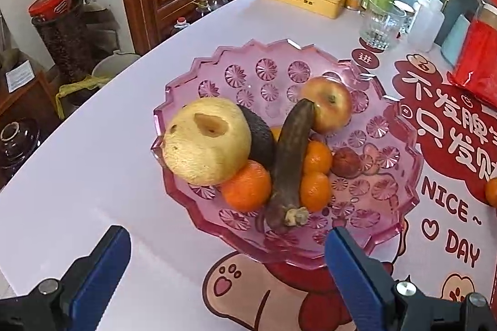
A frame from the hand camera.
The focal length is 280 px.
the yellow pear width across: 6.9 cm
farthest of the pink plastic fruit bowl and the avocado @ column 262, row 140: the pink plastic fruit bowl
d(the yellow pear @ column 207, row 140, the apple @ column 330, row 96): 16.3 cm
